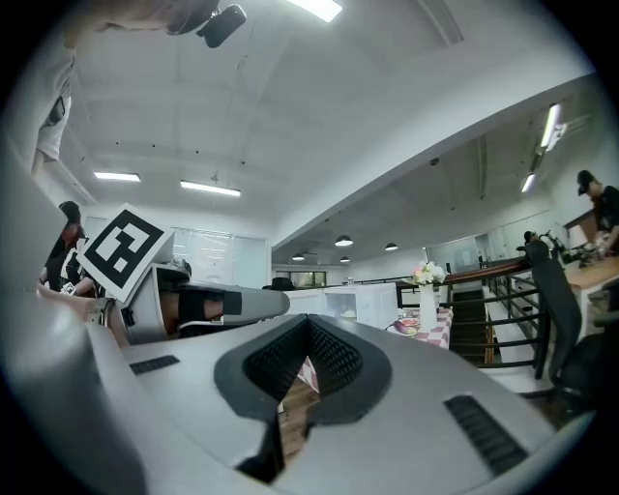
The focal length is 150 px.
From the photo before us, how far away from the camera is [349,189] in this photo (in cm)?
187.6

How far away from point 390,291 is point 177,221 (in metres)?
4.627

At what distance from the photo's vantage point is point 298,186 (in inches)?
124.96

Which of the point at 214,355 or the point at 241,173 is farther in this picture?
the point at 241,173

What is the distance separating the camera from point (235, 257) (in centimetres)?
360.6

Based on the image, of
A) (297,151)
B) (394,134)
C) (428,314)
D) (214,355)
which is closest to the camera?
(214,355)

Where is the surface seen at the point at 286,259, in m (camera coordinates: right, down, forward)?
(-1.052, 0.602, 6.151)

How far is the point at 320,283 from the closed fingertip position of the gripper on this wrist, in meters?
6.367

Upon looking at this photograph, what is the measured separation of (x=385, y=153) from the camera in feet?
4.658

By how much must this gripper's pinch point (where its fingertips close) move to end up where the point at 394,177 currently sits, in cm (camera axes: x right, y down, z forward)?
(97.0, -84.7, 136.6)

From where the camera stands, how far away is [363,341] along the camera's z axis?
0.216ft

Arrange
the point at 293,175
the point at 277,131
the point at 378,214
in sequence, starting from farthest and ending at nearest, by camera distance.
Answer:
the point at 378,214
the point at 293,175
the point at 277,131

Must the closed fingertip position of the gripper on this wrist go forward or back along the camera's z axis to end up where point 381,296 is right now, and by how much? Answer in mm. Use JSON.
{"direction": "forward", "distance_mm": 617}

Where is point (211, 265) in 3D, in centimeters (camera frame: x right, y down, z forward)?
(-253.5, 50.4, 325.5)

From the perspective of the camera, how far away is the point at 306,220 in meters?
2.762

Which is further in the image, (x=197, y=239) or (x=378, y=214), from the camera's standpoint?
(x=378, y=214)

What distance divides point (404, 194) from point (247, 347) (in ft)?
14.377

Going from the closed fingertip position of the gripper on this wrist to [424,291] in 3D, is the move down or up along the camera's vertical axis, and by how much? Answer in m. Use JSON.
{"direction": "down", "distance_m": 0.192}

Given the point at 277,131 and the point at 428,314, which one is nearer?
the point at 428,314

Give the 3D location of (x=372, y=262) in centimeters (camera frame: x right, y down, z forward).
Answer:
(269.1, 74.2, 607.0)

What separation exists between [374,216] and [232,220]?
432.5 centimetres

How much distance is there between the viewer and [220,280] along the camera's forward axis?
3.278 metres

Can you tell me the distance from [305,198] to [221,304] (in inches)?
116.50

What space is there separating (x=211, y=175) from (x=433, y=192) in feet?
19.329

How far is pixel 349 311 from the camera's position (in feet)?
3.066

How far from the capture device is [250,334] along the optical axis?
0.070 meters

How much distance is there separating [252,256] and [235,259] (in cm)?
47.5
